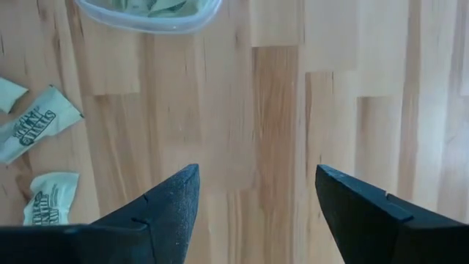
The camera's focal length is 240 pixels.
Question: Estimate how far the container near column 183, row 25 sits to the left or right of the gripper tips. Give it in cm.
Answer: Left by 5.1 cm.

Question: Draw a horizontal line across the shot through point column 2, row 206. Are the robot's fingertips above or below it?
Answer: Above.

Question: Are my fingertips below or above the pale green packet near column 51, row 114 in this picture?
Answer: Below.

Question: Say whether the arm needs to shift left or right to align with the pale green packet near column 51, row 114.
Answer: Left.

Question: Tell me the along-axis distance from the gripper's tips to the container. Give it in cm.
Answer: About 9.8 cm.

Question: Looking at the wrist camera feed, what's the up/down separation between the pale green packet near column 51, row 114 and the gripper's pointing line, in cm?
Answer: Up by 0.8 cm.

